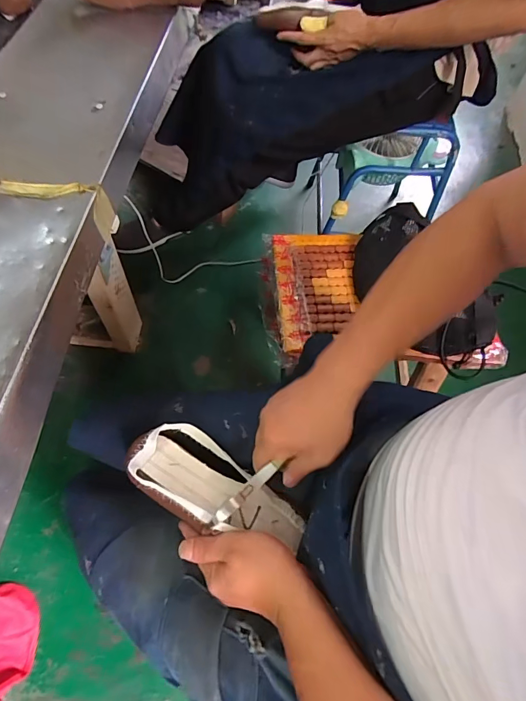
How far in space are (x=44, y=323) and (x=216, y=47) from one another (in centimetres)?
74.7

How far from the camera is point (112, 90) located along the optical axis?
0.533 meters

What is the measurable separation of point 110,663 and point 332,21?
1.256 metres

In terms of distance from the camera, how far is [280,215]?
1314 mm

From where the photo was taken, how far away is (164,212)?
1.116m

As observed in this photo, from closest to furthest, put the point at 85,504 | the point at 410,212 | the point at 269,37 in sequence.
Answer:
1. the point at 85,504
2. the point at 410,212
3. the point at 269,37

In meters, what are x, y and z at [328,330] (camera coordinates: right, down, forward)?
(0.101, -0.035, 0.639)

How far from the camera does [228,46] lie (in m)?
0.783

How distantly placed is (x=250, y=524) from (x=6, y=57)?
67.9 centimetres

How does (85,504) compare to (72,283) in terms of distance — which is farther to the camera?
(85,504)

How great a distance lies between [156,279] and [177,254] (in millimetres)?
136

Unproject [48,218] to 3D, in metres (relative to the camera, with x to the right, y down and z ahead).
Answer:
(-0.227, -0.140, 0.394)

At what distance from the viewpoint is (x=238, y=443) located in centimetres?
45.8

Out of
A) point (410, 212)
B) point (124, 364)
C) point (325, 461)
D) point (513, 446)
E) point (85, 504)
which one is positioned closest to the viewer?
point (513, 446)

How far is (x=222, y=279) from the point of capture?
3.814 ft

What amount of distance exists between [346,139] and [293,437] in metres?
0.722

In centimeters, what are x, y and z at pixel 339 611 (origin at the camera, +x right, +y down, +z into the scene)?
(6.0, 21.1, 34.1)

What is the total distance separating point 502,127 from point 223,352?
1268mm

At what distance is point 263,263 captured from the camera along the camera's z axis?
2.497 ft

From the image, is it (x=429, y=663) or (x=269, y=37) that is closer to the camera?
(x=429, y=663)

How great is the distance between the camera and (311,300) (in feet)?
2.170

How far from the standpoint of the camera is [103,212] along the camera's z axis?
439 millimetres

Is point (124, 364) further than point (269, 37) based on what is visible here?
Yes
